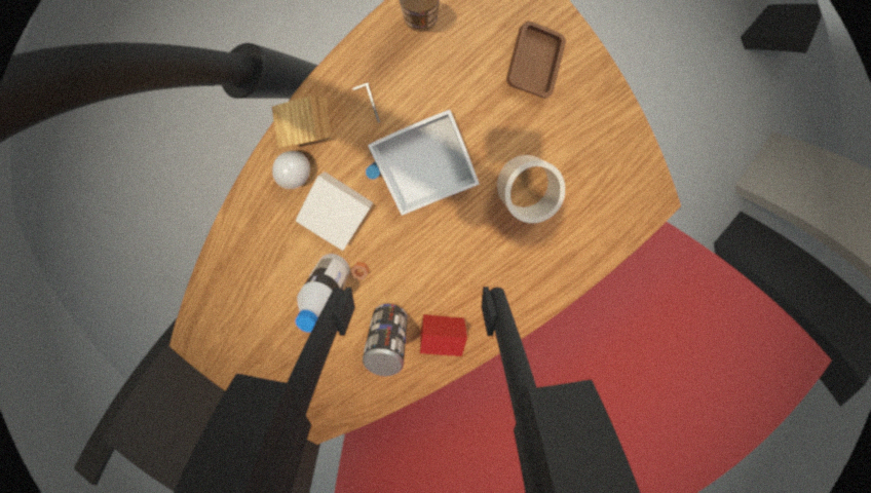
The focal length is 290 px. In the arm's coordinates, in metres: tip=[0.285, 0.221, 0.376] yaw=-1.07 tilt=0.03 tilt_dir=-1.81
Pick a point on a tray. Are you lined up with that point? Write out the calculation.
Tray: pixel (424, 162)
Going straight down, the gripper lands at: (424, 156)
Gap right in the picture ≈ 0.000 m
Gap up in the picture ≈ -0.009 m
Picture right, in the arm's axes = (cos(yaw), sin(yaw)) = (cos(-1.07), sin(-1.07)) = (0.480, -0.877)
Picture up, in the arm's axes = (-sin(yaw), cos(yaw)) = (0.877, 0.480)
Move = gap right · picture right + gap up · picture up = 0.000 · (0.480, -0.877) + (-0.009) · (0.877, 0.480) = (-0.008, -0.004) m
New position = tip + move = (0.285, 0.221) + (-0.008, -0.004) = (0.277, 0.217) m
Length of the move = √((-0.008)² + (-0.004)²) = 0.009 m
Lined up (within 0.02 m)? 0.009 < 0.02, so yes
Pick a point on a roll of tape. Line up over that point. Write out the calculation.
Roll of tape: pixel (548, 198)
Going straight down, the gripper lands at: (424, 156)
Gap right in the picture ≈ 0.187 m
Gap up in the picture ≈ -0.058 m
Picture right, in the arm's axes = (cos(yaw), sin(yaw)) = (cos(-1.07), sin(-1.07)) = (0.480, -0.877)
Picture up, in the arm's axes = (-sin(yaw), cos(yaw)) = (0.877, 0.480)
Move = gap right · picture right + gap up · picture up = 0.187 · (0.480, -0.877) + (-0.058) · (0.877, 0.480) = (0.039, -0.192) m
New position = tip + move = (0.285, 0.221) + (0.039, -0.192) = (0.324, 0.029) m
Length of the move = √(0.039² + (-0.192)²) = 0.196 m
Lined up to begin with (within 0.02 m)? 0.196 ≥ 0.02, so no
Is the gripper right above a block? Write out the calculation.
Block: pixel (301, 121)
Going straight down, the gripper lands at: (424, 156)
Gap right in the picture ≈ -0.157 m
Gap up in the picture ≈ 0.065 m
Picture right, in the arm's axes = (cos(yaw), sin(yaw)) = (cos(-1.07), sin(-1.07)) = (0.480, -0.877)
Picture up, in the arm's axes = (-sin(yaw), cos(yaw)) = (0.877, 0.480)
Move = gap right · picture right + gap up · picture up = -0.157 · (0.480, -0.877) + 0.065 · (0.877, 0.480) = (-0.018, 0.169) m
New position = tip + move = (0.285, 0.221) + (-0.018, 0.169) = (0.267, 0.390) m
Length of the move = √((-0.018)² + 0.169²) = 0.170 m
Lined up (within 0.02 m)? 0.170 ≥ 0.02, so no
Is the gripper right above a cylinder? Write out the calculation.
Cylinder: pixel (373, 171)
Going straight down, the gripper lands at: (424, 156)
Gap right in the picture ≈ -0.070 m
Gap up in the picture ≈ -0.012 m
Picture right, in the arm's axes = (cos(yaw), sin(yaw)) = (cos(-1.07), sin(-1.07)) = (0.480, -0.877)
Picture up, in the arm's axes = (-sin(yaw), cos(yaw)) = (0.877, 0.480)
Move = gap right · picture right + gap up · picture up = -0.070 · (0.480, -0.877) + (-0.012) · (0.877, 0.480) = (-0.044, 0.056) m
New position = tip + move = (0.285, 0.221) + (-0.044, 0.056) = (0.241, 0.277) m
Length of the move = √((-0.044)² + 0.056²) = 0.071 m
Lined up (within 0.02 m)? 0.071 ≥ 0.02, so no
